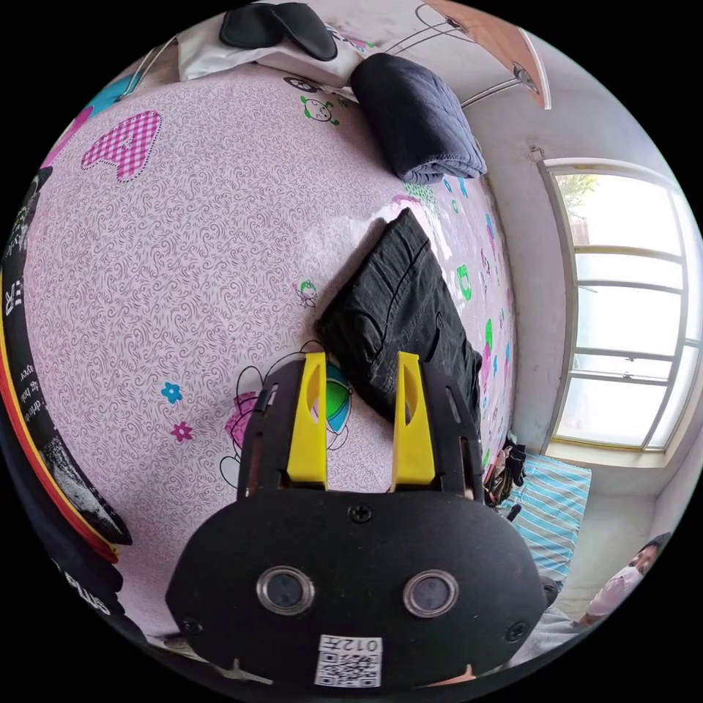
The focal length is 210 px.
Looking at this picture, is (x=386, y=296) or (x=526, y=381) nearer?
(x=386, y=296)

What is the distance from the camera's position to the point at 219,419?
0.413 feet

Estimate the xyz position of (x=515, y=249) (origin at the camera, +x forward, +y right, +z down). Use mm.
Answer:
(998, 1076, -709)

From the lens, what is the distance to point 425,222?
0.983ft

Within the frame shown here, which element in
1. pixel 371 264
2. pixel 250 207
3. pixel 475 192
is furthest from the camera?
pixel 475 192

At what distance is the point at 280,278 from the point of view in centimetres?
15.2

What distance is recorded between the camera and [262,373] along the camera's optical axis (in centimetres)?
14.7

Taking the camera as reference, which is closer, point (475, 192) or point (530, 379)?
point (475, 192)

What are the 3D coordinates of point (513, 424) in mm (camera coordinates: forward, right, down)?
(1569, 1562, 662)

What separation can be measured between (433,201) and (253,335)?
419 mm

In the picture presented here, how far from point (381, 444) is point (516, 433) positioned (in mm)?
2174

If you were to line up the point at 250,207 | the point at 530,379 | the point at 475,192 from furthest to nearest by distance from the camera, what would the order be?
the point at 530,379 > the point at 475,192 > the point at 250,207

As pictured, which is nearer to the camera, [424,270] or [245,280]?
[245,280]

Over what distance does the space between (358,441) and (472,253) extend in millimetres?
582

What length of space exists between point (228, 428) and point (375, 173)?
1.103ft

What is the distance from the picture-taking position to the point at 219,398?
126mm

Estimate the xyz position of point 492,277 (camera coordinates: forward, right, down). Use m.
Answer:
(0.663, 0.547, -0.310)

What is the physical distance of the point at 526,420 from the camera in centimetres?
144.8

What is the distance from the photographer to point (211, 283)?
4.62 inches

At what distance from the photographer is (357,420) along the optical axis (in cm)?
21.4

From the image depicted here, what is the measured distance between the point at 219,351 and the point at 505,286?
1.277 meters

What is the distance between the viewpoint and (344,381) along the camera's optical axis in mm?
201

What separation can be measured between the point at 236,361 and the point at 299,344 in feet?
0.176
